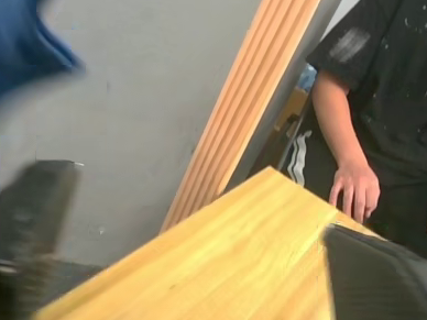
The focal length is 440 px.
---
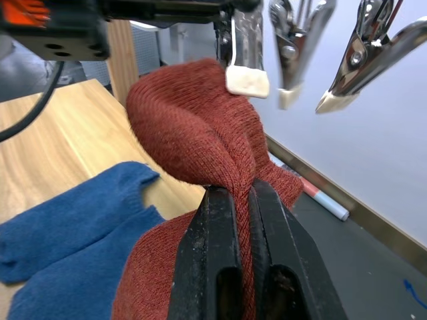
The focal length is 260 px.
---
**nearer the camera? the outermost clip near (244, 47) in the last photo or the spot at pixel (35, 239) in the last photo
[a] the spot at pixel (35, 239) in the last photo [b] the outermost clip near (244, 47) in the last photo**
b

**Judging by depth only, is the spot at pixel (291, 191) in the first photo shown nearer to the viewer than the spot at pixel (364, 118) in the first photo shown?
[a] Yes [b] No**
a

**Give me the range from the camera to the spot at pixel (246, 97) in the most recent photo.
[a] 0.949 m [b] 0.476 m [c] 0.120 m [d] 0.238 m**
c

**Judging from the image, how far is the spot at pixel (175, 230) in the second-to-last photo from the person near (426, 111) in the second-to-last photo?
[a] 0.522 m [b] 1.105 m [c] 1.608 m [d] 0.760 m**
d

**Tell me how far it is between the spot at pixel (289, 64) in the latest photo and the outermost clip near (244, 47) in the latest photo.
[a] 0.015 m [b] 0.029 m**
b

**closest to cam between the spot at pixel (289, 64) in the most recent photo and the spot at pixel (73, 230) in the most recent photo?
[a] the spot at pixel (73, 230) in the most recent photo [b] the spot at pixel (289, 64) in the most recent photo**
b

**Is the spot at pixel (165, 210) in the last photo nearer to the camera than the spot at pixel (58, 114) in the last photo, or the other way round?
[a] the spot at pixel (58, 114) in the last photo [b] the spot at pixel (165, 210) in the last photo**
b

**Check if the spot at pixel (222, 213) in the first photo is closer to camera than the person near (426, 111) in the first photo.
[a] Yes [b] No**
a

